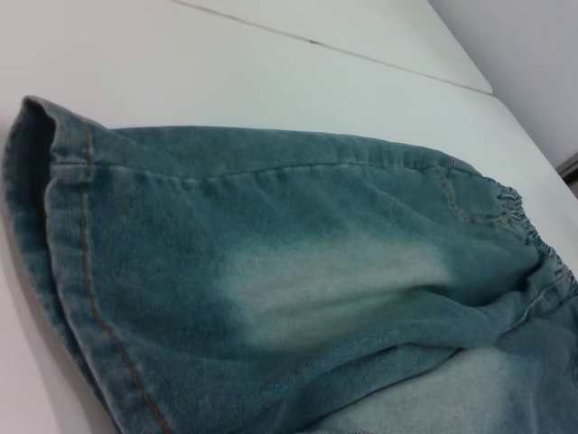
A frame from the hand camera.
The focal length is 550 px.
Pixel [354, 226] or pixel [17, 200], which one's closer?
A: pixel [17, 200] B: pixel [354, 226]
-> A
What is the depth value of pixel [512, 34]?
A: 2.227 m B: 1.422 m C: 3.488 m D: 0.908 m
-> D
From where the camera sits, does pixel [29, 299] lie nearer than pixel [401, 229]?
A: No B: Yes
-> B
How far back from the lens is pixel [113, 164]?
A: 0.267 m B: 0.147 m C: 0.884 m D: 0.486 m
-> A
What's the depth to pixel [393, 104]?
A: 0.142 m B: 0.289 m C: 0.587 m
-> C
If I drew a straight line from pixel [29, 299] to pixel [354, 226], how long would it be?
A: 0.217 m B: 0.110 m
-> A
